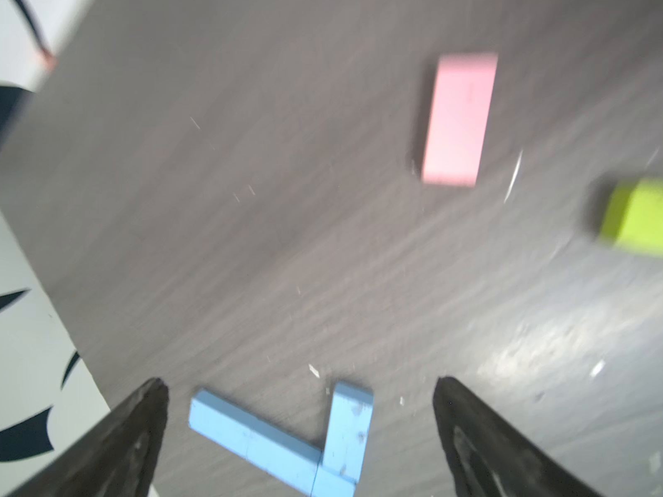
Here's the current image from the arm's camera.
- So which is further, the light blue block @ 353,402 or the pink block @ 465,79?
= light blue block
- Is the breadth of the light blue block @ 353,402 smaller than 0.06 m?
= Yes.
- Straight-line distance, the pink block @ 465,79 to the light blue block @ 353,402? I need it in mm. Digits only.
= 205
